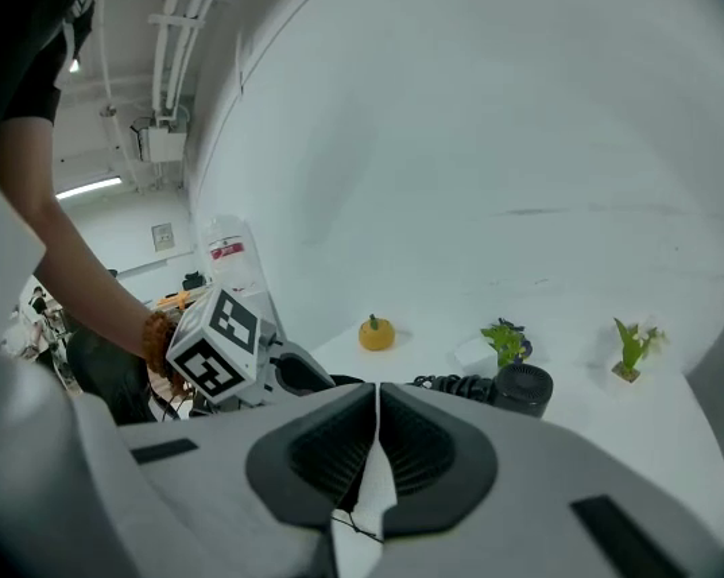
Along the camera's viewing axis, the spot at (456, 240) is 15.8 in out.
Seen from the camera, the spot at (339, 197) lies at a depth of 23.5 in.
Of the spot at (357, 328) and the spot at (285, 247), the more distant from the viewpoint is the spot at (285, 247).
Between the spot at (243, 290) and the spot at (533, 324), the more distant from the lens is the spot at (243, 290).
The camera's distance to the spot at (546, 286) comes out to 11.8 in.
